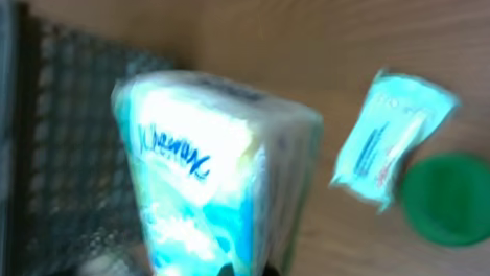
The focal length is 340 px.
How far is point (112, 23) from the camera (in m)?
0.81
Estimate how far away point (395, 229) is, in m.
0.34
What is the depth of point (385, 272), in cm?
34.8
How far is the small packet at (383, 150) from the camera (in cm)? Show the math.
Actual size ≈ 12.5 cm
Opposite edges: (359, 195), (422, 80)
Apparent size = √((422 - 359)² + (195 - 80)²) = 131 px
Distance = focal length × actual size / apparent size = 340 × 12.5 / 131 = 32.4 cm
